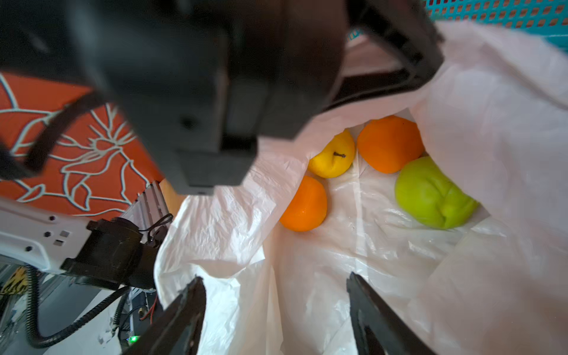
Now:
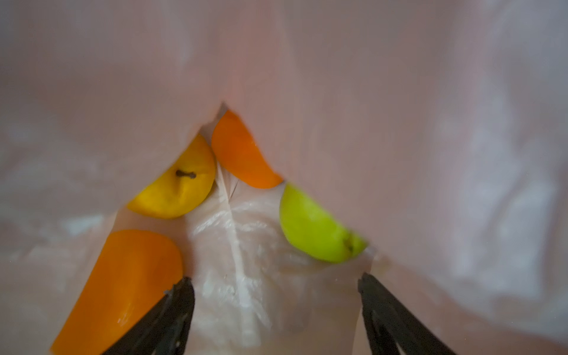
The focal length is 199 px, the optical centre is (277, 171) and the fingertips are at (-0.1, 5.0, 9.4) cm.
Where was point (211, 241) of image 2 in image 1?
[343, 196]
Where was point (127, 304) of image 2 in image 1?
[307, 206]
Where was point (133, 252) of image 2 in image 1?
[310, 184]
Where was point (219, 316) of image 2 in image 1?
[343, 235]
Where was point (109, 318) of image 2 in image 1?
[300, 208]
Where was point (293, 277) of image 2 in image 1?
[396, 229]
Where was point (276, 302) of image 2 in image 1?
[381, 240]
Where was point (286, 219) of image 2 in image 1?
[399, 194]
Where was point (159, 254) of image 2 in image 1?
[319, 191]
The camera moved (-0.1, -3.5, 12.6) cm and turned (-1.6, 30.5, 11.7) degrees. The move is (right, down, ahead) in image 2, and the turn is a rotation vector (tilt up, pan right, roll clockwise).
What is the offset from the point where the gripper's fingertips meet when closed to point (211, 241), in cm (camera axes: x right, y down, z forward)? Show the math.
Same point in image 1: (343, 196)
Lens distortion: small
Without the rotation = (343, 196) rotated by (1.6, -30.5, -11.7) degrees = (238, 187)
Shift in y = 187 - 241 = -54 px
Pixels from centre = 187 - 171 = 16 px
Depth = (focal length * move down - pixels from centre * move ahead) / shift = (199 * (-3.5) - 16 * 12.6) / (-54) = (-696.5 - 201.6) / (-54) = -898.1 / (-54) = 16.6 cm
Right of the camera ~ -5.6 cm
Down from the camera ~ 5.5 cm
From the fingertips = (right, down, depth) - fingertips = (-5.6, 5.5, 16.6) - (-0.1, 5.0, 9.4) = (-5.5, 0.5, 7.2) cm
Between the fingers? no
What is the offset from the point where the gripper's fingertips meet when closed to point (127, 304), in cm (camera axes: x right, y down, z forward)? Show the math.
Same point in image 1: (307, 206)
Lens distortion: small
Without the rotation = (307, 206) rotated by (1.6, -30.5, -11.7) degrees = (204, 206)
Shift in y = 206 - 304 = -98 px
Pixels from centre = 206 - 171 = 35 px
Depth = (focal length * move down - pixels from centre * move ahead) / shift = (199 * (-3.5) - 35 * 12.6) / (-98) = (-696.5 - 441) / (-98) = -1137.5 / (-98) = 11.6 cm
Right of the camera ~ -8.8 cm
Down from the camera ~ 7.3 cm
From the fingertips = (right, down, depth) - fingertips = (-8.8, 7.3, 11.6) - (-0.1, 5.0, 9.4) = (-8.7, 2.3, 2.2) cm
Between the fingers? no
